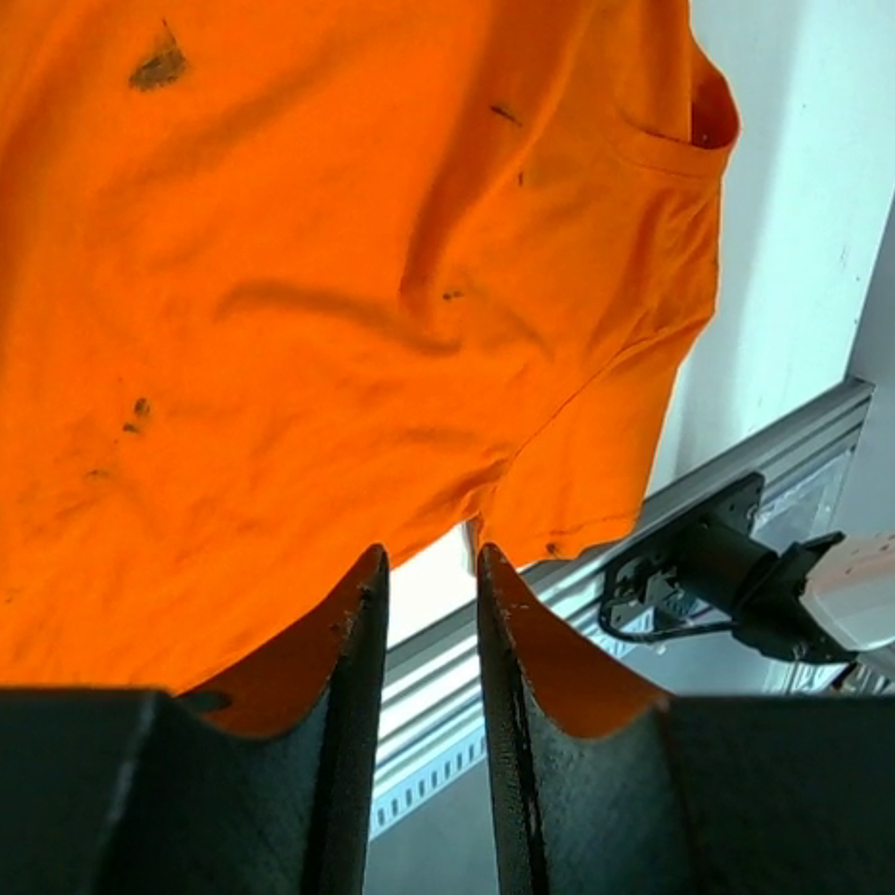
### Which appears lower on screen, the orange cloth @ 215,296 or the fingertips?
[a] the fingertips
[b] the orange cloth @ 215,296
a

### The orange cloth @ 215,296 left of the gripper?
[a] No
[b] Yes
b

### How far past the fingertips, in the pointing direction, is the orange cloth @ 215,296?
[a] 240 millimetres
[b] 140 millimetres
b

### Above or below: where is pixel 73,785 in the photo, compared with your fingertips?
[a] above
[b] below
b

